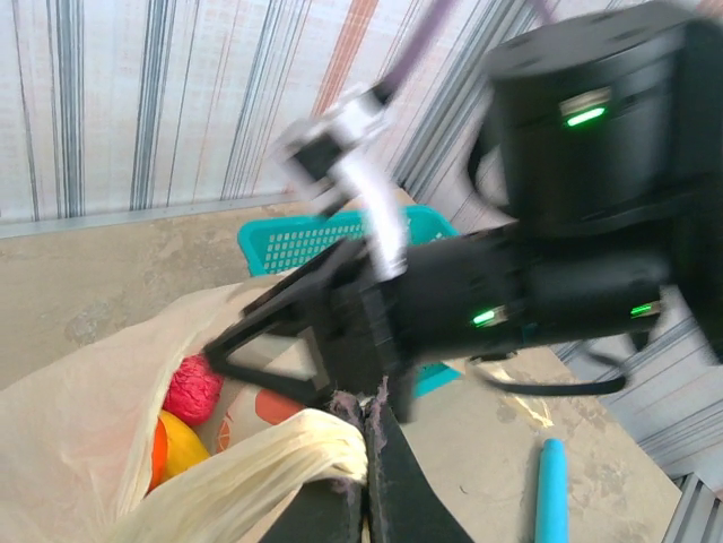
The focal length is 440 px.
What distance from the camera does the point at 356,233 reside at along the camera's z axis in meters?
0.630

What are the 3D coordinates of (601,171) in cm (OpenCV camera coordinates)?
(8.0, -3.2, 14.2)

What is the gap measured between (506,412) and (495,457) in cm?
7.9

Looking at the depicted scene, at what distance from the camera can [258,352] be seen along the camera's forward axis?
0.217m

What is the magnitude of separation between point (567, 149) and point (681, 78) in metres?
0.036

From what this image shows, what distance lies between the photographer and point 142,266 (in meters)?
0.539

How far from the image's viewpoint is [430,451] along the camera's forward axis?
528 mm

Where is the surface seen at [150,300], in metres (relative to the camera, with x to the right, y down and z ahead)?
(-0.241, 0.037, 0.512)

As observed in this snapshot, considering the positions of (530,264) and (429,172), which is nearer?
(530,264)

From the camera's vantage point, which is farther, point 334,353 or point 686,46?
point 334,353

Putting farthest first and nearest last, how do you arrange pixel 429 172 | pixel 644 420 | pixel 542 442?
pixel 429 172 > pixel 644 420 > pixel 542 442

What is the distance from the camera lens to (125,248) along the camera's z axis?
548mm

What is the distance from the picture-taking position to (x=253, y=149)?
675mm

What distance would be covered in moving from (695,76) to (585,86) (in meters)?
0.033

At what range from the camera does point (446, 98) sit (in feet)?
2.783

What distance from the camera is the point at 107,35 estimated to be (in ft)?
1.457

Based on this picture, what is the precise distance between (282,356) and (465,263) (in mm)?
98

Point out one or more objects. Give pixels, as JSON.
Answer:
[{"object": "bag", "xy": [68, 419]}]
